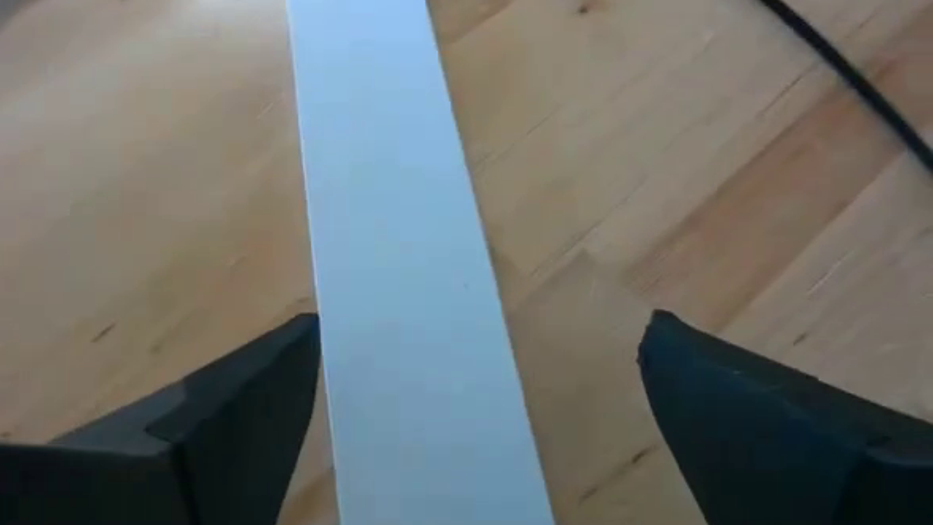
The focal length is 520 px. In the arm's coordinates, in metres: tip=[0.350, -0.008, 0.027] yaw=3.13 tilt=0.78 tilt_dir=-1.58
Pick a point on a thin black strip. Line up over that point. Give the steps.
Thin black strip: pixel (786, 15)
Going straight down, the gripper lands at: (466, 376)
Error right in the picture ~ 0.125 m
Error up in the picture ~ 0.132 m
Picture right, in the arm's axes = (cos(yaw), sin(yaw)) = (cos(3.13), sin(3.13)) = (-1.000, 0.012)
Picture up, in the arm's axes = (-sin(yaw), cos(yaw)) = (-0.012, -1.000)
Move = error right * picture right + error up * picture up = 0.125 * (-1.000, 0.012) + 0.132 * (-0.012, -1.000) = (-0.127, -0.131) m
Goal = tip + move = (0.350, -0.008) + (-0.127, -0.131) = (0.223, -0.139) m
Length of the move = sqrt((-0.127)**2 + (-0.131)**2) = 0.182 m
Lined up already (within 0.02 m)? 0.182 >= 0.02, so no
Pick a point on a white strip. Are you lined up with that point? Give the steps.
White strip: pixel (433, 443)
Going straight down, the gripper lands at: (466, 376)
Error right in the picture ~ -0.009 m
Error up in the picture ~ -0.018 m
Picture right, in the arm's axes = (cos(yaw), sin(yaw)) = (cos(3.13), sin(3.13)) = (-1.000, 0.012)
Picture up, in the arm's axes = (-sin(yaw), cos(yaw)) = (-0.012, -1.000)
Move = error right * picture right + error up * picture up = -0.009 * (-1.000, 0.012) + (-0.018) * (-0.012, -1.000) = (0.009, 0.018) m
Goal = tip + move = (0.350, -0.008) + (0.009, 0.018) = (0.359, 0.010) m
Length of the move = sqrt(0.009**2 + 0.018**2) = 0.02012 m
Lined up (within 0.02 m)? 0.02012 >= 0.02, so no
